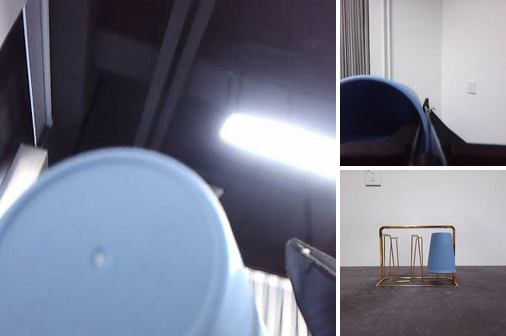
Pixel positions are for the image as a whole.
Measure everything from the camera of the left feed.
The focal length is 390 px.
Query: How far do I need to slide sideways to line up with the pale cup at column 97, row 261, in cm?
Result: left: 1.3 cm
